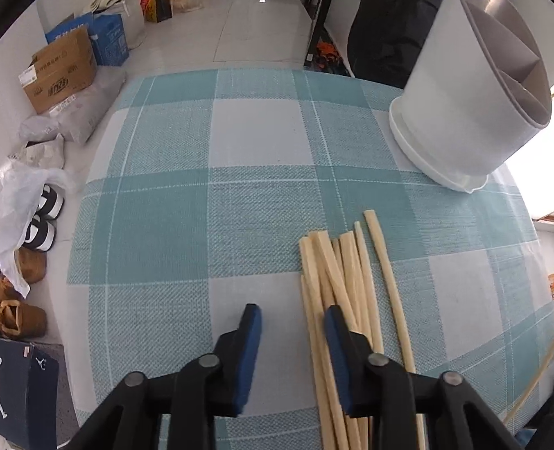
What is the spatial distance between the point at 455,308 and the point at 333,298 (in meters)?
0.094

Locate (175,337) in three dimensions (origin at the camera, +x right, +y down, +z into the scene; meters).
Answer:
(-0.050, 0.053, 0.106)

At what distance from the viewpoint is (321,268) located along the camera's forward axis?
0.425ft

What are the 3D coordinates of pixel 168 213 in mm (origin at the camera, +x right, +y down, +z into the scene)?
(-61, -8, 133)

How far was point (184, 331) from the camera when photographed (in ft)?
0.354

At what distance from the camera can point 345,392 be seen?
6.2 cm

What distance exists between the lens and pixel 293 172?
156 mm

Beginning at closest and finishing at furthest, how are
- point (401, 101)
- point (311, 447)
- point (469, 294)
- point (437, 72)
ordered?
1. point (311, 447)
2. point (437, 72)
3. point (469, 294)
4. point (401, 101)

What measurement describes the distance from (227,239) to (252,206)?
0.96 inches

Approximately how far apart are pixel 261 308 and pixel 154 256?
0.062m

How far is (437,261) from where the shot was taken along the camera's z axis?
14.5cm

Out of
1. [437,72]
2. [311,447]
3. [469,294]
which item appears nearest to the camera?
[311,447]

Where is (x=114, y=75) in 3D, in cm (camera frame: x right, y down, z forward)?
(-61.5, -58.2, 67.5)

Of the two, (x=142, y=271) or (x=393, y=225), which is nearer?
(x=142, y=271)

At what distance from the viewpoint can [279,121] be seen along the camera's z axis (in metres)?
0.175

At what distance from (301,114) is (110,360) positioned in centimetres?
20.4

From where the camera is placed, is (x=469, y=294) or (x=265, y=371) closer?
(x=265, y=371)

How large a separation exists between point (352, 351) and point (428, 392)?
0.101ft

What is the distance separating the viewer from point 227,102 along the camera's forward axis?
178 millimetres

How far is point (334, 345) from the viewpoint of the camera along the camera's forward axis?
0.088 meters

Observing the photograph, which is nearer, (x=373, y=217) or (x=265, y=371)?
(x=265, y=371)

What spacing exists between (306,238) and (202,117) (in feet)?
0.382

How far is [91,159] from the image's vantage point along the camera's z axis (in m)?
0.605
